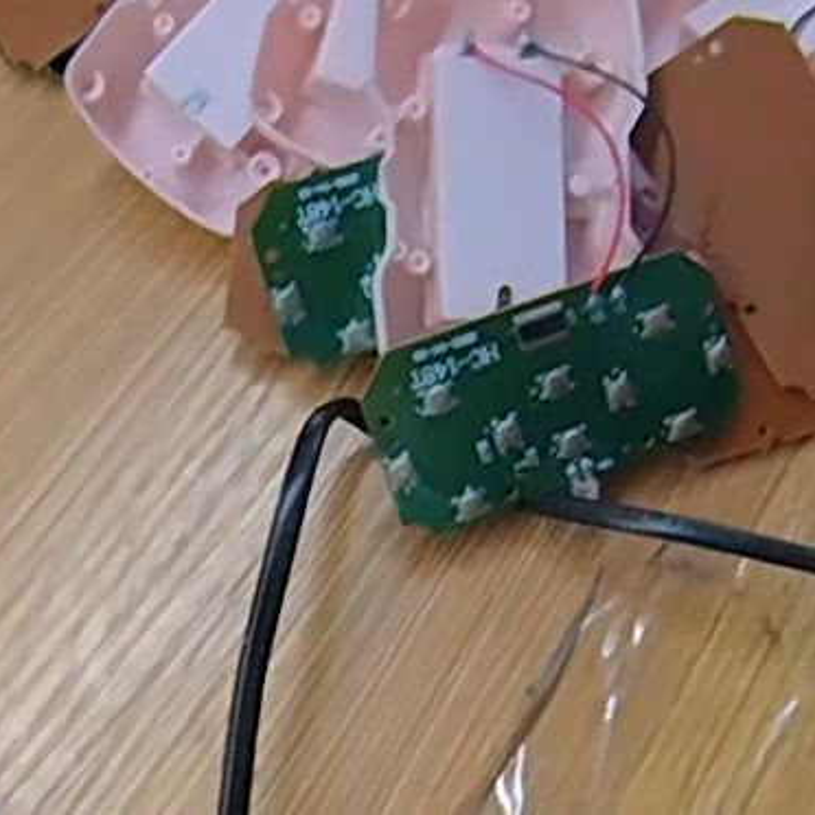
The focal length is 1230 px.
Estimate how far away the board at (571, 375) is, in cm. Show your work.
Edges: (378, 459), (730, 336)
True size ≈ 7.4 cm
Apparent size = √((730 − 378)² + (459 − 336)²) = 373 px
Distance = focal length × true size ÷ apparent size = 1230 × 7.4 ÷ 373 = 24.4 cm
